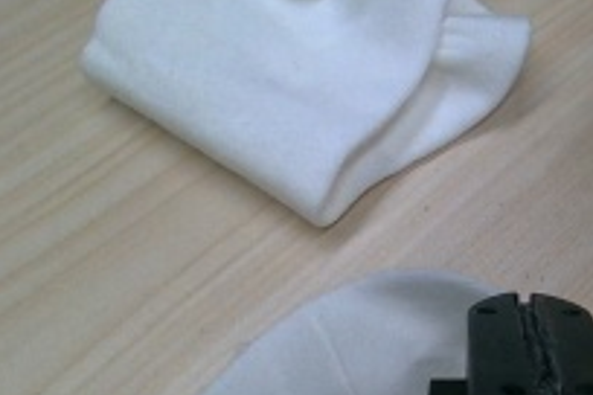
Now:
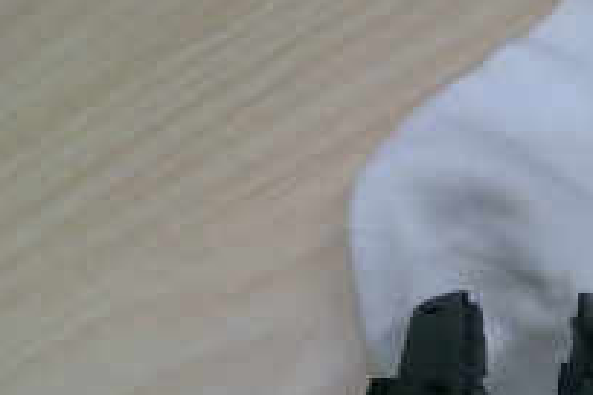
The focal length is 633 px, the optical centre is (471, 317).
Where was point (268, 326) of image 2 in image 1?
out of view
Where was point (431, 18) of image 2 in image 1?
[34, 144]
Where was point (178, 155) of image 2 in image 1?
out of view
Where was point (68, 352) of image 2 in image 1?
out of view
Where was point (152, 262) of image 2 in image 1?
out of view
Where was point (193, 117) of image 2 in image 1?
out of view
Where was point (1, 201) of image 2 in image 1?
out of view
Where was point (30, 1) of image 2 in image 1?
out of view
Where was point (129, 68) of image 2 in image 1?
out of view
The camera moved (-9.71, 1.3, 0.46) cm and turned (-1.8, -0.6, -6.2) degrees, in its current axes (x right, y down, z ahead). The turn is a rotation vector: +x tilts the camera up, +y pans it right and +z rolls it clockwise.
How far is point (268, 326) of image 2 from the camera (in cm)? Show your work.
Same point in image 1: out of view, so can't triangulate
Depth ≈ 12.4 cm
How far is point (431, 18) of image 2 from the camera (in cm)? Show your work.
Same point in image 1: (34, 144)
Lens distortion: small
Without the rotation = (34, 144) rotated by (1.8, 0.6, 6.2) degrees = (62, 78)
Parallax in x = 62 - 431 = -369 px
Pixels from centre = 62 - 471 = -409 px
Depth = (focal length * move right - pixels from centre * move ahead) / parallax = (633 * (-9.71) - (-409) * 0.46) / (-369) = (-6146.43 - (-188.14)) / (-369) = -5958.29 / (-369) = 16.1 cm
